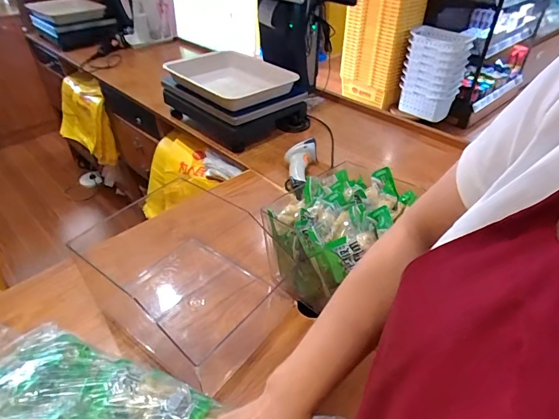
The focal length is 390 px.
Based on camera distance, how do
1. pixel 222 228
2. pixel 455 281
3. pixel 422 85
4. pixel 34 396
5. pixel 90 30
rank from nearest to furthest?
pixel 455 281 < pixel 34 396 < pixel 222 228 < pixel 90 30 < pixel 422 85

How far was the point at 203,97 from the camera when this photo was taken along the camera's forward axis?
40.16 inches

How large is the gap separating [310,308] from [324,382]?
1.009 feet

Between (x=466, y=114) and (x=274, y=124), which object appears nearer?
(x=274, y=124)

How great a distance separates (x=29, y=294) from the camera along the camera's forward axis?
691 millimetres

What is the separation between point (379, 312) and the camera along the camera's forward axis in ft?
1.104

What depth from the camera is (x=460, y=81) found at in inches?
97.47

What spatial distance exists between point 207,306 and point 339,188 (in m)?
0.296

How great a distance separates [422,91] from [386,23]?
18.99 inches

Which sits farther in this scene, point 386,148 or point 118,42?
point 118,42

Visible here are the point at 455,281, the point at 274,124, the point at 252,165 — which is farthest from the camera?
the point at 274,124

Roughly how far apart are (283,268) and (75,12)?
1.945 metres

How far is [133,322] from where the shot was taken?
60.9cm

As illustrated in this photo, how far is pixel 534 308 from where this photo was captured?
153 mm

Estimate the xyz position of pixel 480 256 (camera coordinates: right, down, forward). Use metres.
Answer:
(0.097, 0.023, 0.187)

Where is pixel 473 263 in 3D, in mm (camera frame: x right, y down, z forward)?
(95, 27, 189)

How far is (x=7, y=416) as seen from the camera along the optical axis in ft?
1.329

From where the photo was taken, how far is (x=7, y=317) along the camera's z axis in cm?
64.1

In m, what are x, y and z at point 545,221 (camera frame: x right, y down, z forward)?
(0.113, 0.005, 0.163)

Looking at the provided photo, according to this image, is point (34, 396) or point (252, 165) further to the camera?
point (252, 165)

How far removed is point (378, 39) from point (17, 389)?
2.601 m

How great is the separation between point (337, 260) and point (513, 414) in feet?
1.298

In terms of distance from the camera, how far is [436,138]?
112.5 centimetres
